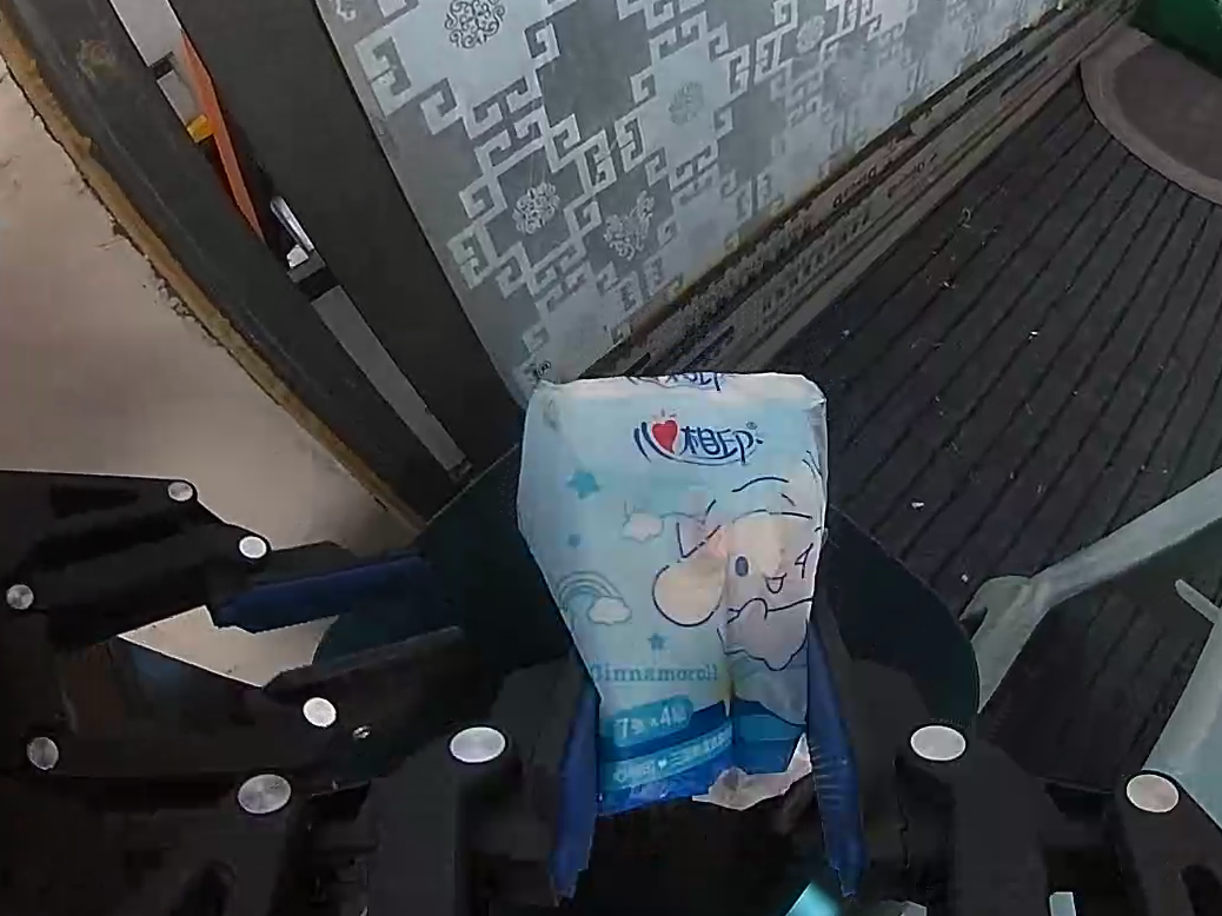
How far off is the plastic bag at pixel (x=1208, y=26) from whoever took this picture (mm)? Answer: 828
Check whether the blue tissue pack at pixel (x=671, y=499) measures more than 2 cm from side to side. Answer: Yep
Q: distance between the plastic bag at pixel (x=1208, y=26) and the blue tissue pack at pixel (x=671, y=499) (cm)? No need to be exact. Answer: 127
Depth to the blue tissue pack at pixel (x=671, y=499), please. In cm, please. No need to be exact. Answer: 11
